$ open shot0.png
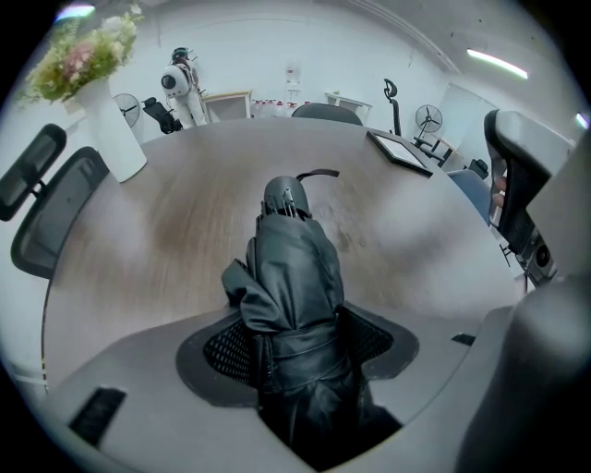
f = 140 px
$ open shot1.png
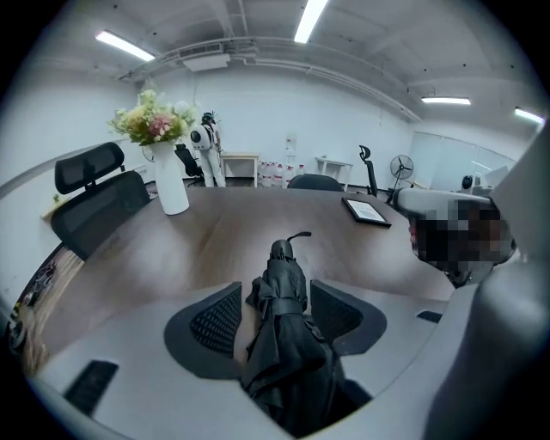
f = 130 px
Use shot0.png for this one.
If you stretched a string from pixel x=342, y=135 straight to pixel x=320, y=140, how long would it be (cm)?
Roughly 10.6 cm in a straight line.
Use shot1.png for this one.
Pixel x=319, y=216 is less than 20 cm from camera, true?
No.
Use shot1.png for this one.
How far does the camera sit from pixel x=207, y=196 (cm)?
It's roughly 50.2 cm from the lens.
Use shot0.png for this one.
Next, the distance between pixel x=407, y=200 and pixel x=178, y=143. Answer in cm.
Close to 55.1 cm.
